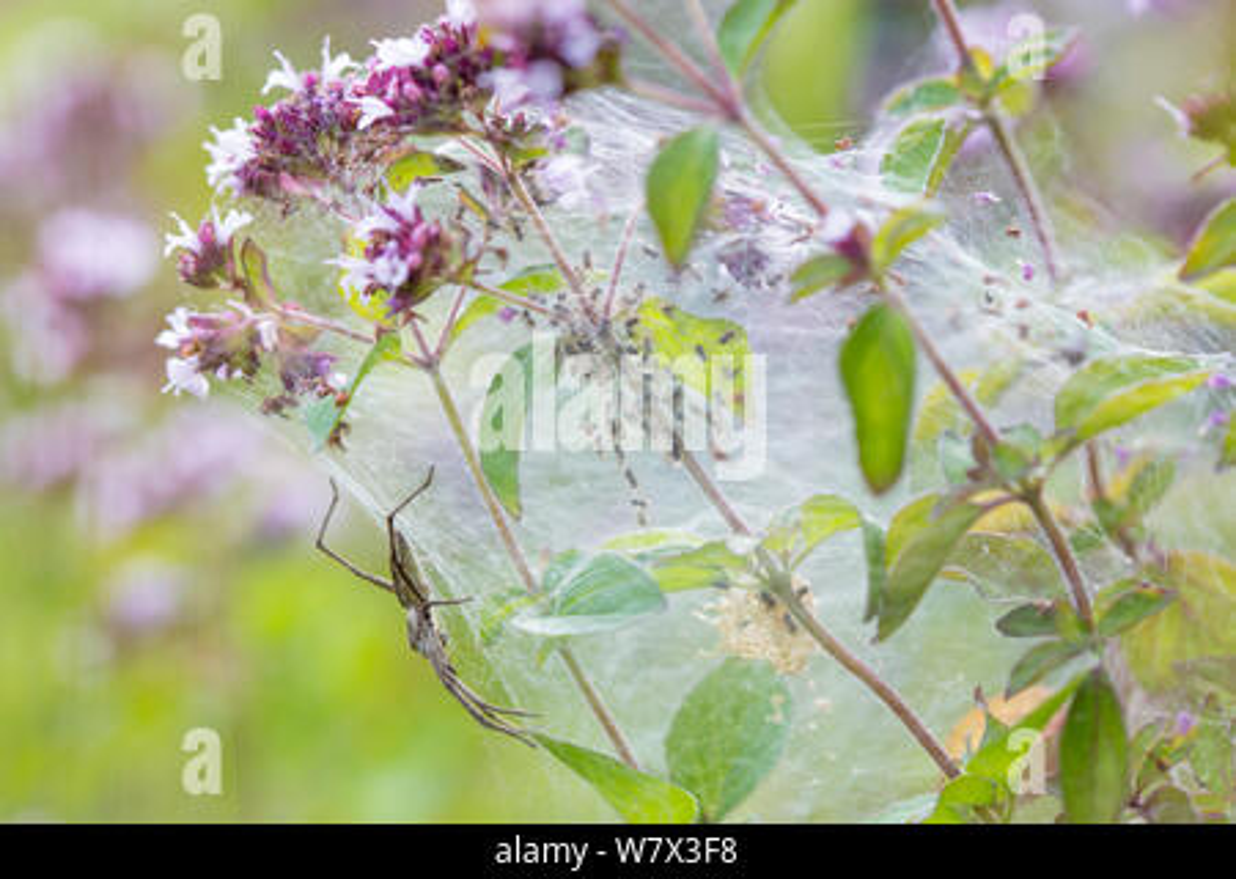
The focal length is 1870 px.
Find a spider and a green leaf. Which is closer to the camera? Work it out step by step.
Spider: pixel (424, 613), depth ≈ 27.3 cm
Green leaf: pixel (880, 394), depth ≈ 21.6 cm
Compare the depths: 21.6 < 27.3
Closer to the camera: green leaf
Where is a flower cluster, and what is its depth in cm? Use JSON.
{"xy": [287, 130], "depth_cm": 25.9}
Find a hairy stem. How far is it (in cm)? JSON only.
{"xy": [520, 561], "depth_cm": 26.6}
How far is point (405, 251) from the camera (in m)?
0.24
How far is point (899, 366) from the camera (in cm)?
21.6
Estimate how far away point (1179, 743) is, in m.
0.26
